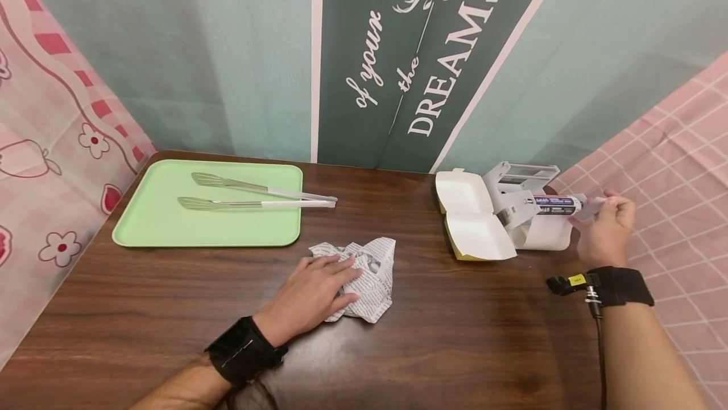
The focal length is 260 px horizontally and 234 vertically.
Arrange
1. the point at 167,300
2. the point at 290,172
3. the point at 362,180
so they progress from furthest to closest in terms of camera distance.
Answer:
the point at 362,180 → the point at 290,172 → the point at 167,300

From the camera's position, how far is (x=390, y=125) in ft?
1.778

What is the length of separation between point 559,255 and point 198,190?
781 millimetres

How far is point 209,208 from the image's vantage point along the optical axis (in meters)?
0.492

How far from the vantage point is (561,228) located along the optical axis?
52.8cm

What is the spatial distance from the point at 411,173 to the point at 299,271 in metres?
0.418

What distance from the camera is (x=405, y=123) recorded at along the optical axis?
1.819 ft

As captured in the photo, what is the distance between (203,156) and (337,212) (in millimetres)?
348

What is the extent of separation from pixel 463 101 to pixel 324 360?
548 millimetres

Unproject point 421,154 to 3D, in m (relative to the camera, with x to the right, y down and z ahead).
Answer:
(0.151, -0.134, 0.621)

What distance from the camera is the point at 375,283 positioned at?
42.8 centimetres

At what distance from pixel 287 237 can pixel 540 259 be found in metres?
0.537

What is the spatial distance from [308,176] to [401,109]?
27.5cm

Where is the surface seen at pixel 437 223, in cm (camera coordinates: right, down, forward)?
(17.6, 4.4, 58.3)

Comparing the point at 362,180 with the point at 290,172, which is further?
the point at 362,180

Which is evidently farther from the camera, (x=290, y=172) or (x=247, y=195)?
(x=290, y=172)

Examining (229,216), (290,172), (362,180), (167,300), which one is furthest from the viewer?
(362,180)

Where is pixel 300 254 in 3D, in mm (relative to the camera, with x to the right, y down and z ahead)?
(-108, 101, 488)

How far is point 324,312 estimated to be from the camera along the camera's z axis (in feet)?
1.164

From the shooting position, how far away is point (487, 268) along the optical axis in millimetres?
530

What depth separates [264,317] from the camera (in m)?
0.323

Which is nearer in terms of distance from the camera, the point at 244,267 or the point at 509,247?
the point at 244,267

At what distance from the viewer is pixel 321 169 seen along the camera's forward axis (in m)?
0.651
